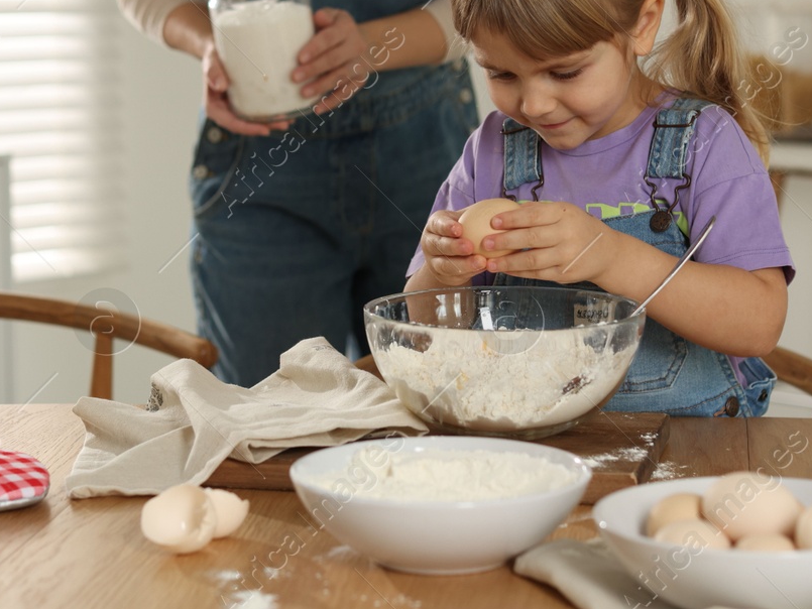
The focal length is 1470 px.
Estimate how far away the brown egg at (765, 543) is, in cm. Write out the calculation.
Edge pixels: (735, 542), (794, 542)
Actual size ≈ 2.9 cm
Apparent size = 794 − 735 = 59 px
Depth = focal length × actual size / apparent size = 1470 × 2.9 / 59 = 72.3 cm
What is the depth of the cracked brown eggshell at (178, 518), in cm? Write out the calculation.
Edge pixels: (140, 518), (216, 518)
Actual size ≈ 4.6 cm
Apparent size = 216 − 140 = 76 px
Depth = focal length × actual size / apparent size = 1470 × 4.6 / 76 = 89.0 cm
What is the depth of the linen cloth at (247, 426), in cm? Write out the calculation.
Edge pixels: (66, 482), (401, 401)
Actual size ≈ 24.7 cm
Apparent size = √((401 − 66)² + (482 − 401)²) = 345 px
Depth = focal length × actual size / apparent size = 1470 × 24.7 / 345 = 105.2 cm
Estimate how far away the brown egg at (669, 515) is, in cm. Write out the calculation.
Edge pixels: (645, 523), (700, 500)
Actual size ≈ 3.2 cm
Apparent size = √((700 − 645)² + (523 − 500)²) = 60 px
Depth = focal length × actual size / apparent size = 1470 × 3.2 / 60 = 78.4 cm
